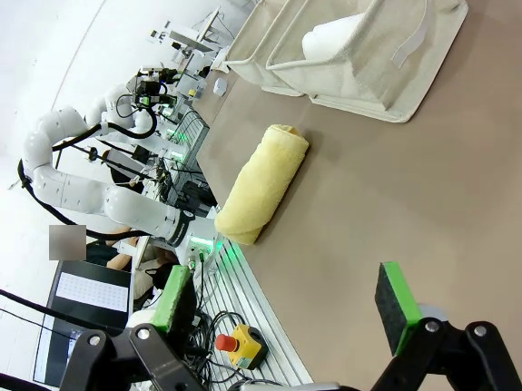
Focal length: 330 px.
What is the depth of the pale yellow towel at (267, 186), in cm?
57.9
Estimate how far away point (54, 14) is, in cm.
331.1
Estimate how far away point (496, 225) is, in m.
0.260
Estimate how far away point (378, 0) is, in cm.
31.7
